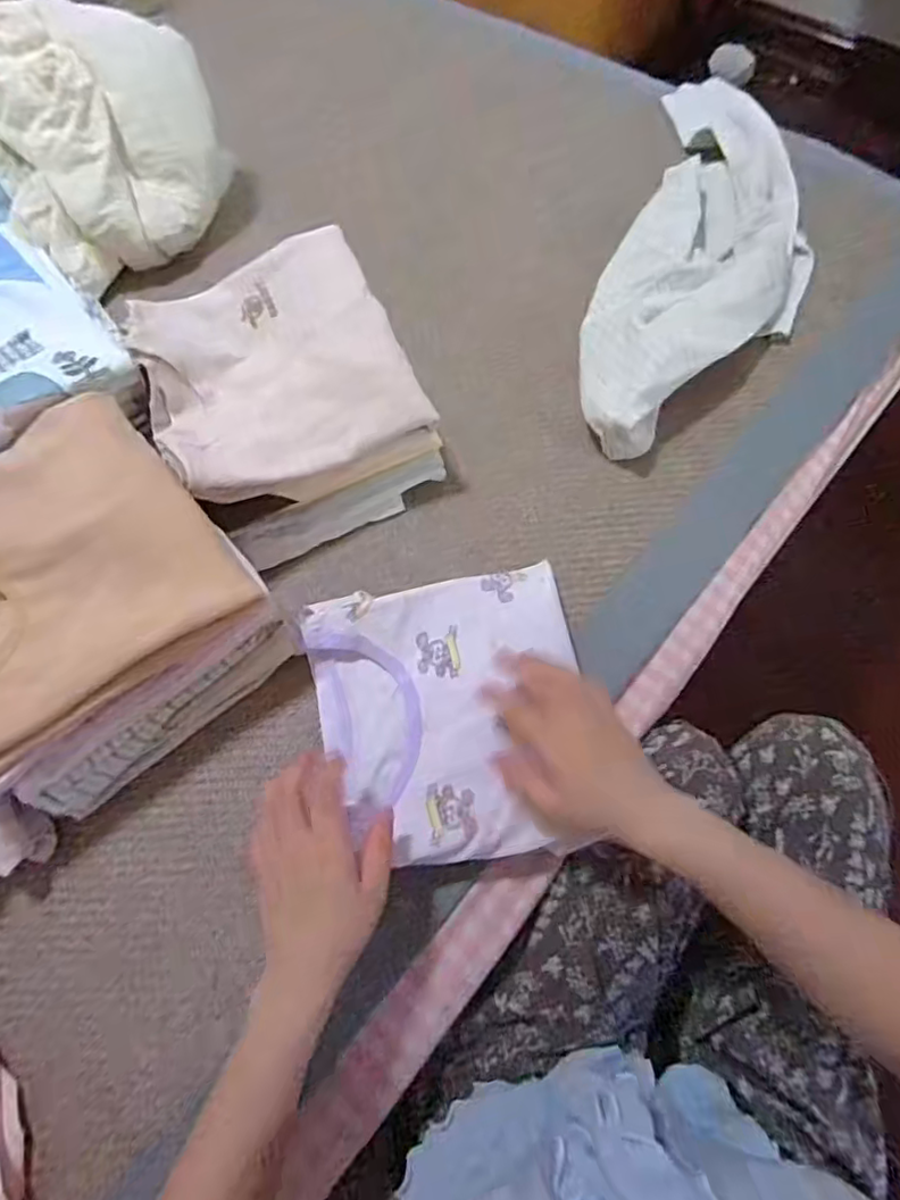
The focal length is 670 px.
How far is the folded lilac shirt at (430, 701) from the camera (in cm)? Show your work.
Edges: (440, 581), (440, 865)
True size ≈ 22.0 cm
Apparent size = 865 - 581 = 284 px
Depth = focal length × true size / apparent size = 670 × 22.0 / 284 = 51.9 cm
